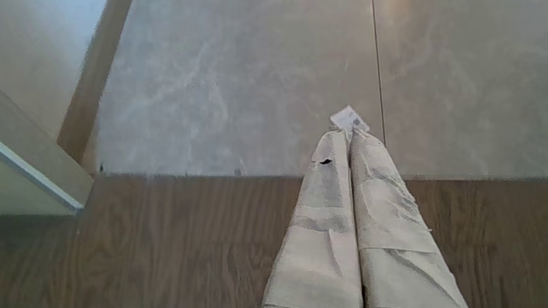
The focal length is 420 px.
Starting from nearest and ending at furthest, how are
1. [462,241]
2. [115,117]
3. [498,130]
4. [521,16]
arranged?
1. [462,241]
2. [498,130]
3. [115,117]
4. [521,16]

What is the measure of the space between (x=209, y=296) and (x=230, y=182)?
21.4 cm

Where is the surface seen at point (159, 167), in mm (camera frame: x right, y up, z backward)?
(-223, -27, -832)

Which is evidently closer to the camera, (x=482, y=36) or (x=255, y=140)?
(x=255, y=140)

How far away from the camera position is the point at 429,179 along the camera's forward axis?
775 mm

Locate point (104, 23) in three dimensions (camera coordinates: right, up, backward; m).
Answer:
(-0.375, 0.290, -0.956)

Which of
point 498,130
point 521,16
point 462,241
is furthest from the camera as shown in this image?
point 521,16

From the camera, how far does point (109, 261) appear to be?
0.74 meters

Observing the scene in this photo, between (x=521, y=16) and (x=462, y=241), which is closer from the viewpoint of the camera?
(x=462, y=241)

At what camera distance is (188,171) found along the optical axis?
2.700 feet

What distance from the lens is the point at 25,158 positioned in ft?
2.09

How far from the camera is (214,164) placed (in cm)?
82.8

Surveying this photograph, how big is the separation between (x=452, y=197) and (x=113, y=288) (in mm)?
627

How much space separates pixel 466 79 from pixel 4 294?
3.234 feet

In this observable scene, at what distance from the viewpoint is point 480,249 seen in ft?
2.30

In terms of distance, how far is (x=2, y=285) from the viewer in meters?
0.74

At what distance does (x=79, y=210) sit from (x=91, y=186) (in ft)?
0.16

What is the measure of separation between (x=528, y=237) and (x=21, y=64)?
3.018ft

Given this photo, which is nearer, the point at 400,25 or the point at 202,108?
the point at 202,108

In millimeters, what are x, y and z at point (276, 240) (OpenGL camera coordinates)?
(6, -155, -734)

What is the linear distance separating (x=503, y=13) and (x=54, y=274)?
1121mm

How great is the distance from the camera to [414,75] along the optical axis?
0.90 m

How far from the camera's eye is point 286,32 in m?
1.00
